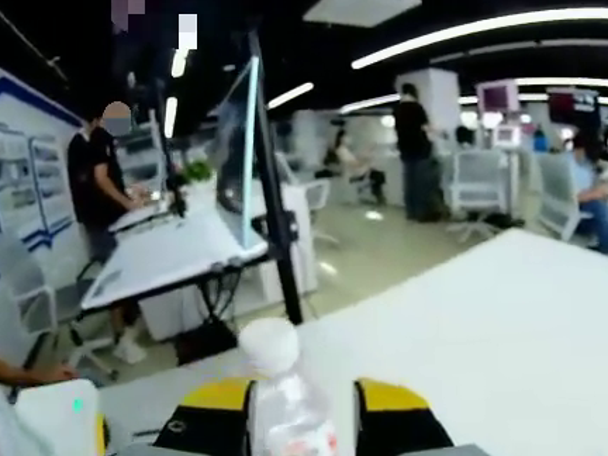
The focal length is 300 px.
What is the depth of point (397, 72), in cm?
429.4
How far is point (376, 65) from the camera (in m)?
4.31
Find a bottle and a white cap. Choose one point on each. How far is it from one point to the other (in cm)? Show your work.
Bottle: at (293, 427), depth ≈ 15.4 cm
White cap: at (268, 339), depth ≈ 14.9 cm
Difference across the image ≈ 6.0 cm
Depth difference = 15.4 − 14.9 = 0.5 cm
Total distance = √(difference across the image² + depth difference²) = √(6.0² + 0.5²) = 6.0 cm
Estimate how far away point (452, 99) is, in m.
4.31
